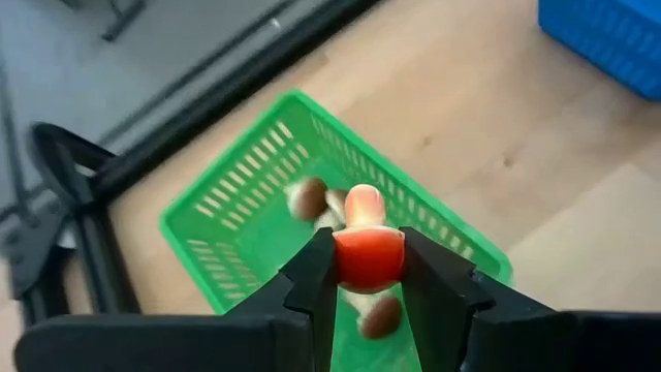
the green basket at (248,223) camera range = 23 cm
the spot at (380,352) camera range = 19 cm
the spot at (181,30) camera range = 163 cm
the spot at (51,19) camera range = 198 cm
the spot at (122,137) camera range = 150 cm
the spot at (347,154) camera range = 20 cm
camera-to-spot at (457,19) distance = 25 cm
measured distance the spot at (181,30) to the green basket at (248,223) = 176 cm
